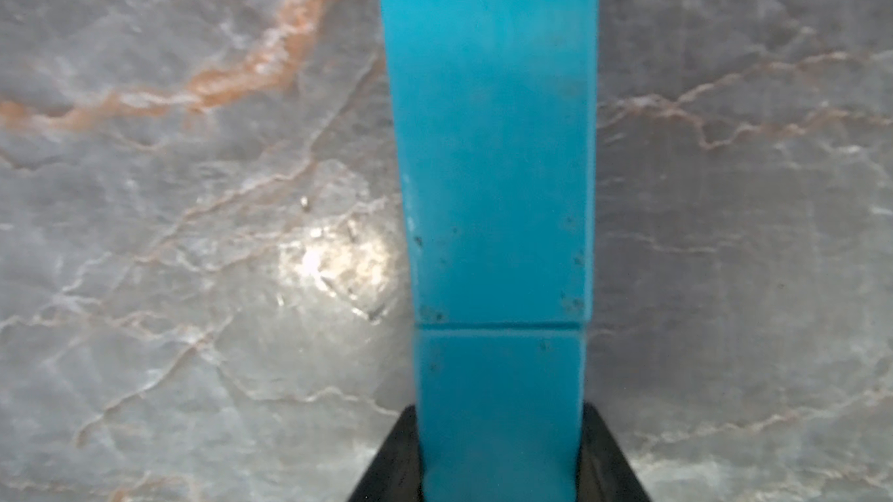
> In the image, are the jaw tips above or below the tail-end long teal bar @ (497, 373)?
below
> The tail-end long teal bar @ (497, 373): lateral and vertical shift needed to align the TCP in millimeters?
right: 0 millimeters, then up: 26 millimeters
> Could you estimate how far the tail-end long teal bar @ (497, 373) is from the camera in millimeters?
about 77 millimeters
